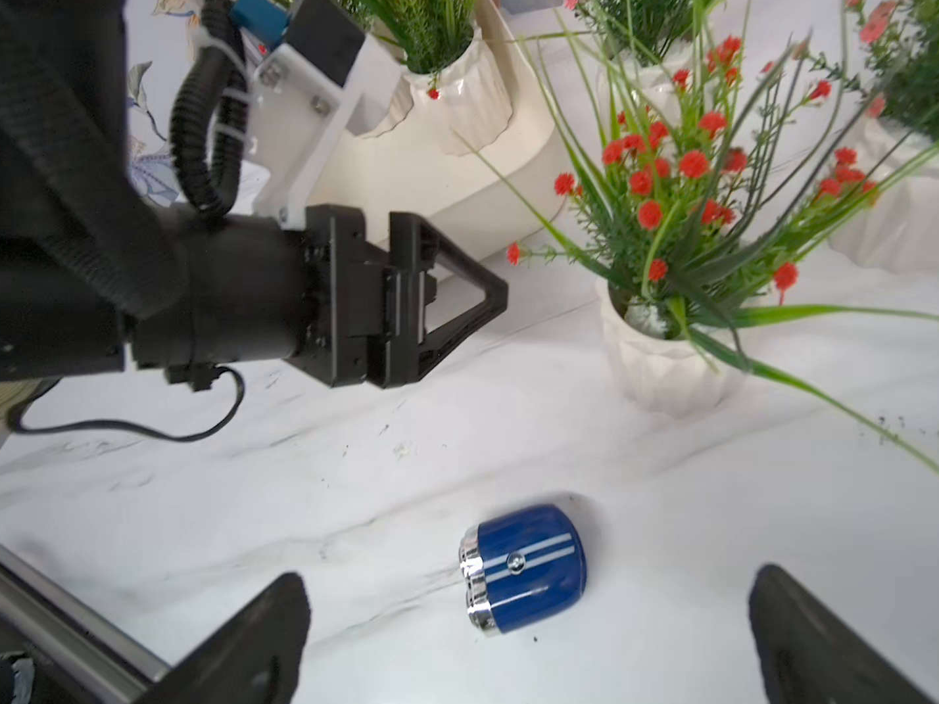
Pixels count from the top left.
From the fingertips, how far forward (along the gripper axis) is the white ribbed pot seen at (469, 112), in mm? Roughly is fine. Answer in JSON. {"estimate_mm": 409}
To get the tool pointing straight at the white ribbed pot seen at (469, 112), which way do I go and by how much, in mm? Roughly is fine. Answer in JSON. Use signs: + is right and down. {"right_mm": -55, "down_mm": -93}
